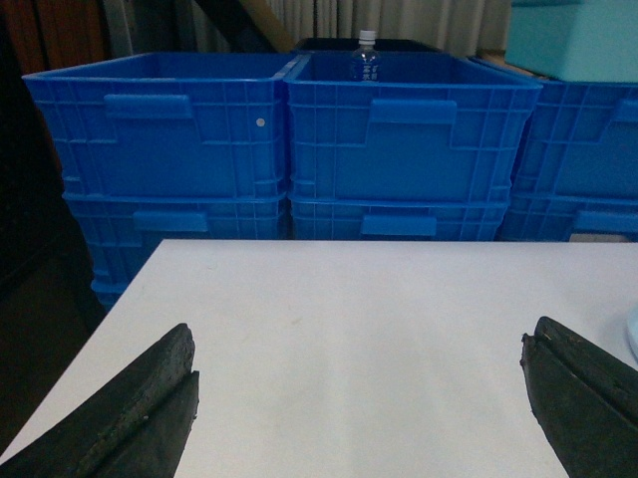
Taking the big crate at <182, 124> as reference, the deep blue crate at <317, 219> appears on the right side in the photo.
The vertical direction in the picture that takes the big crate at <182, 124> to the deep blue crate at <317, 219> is down.
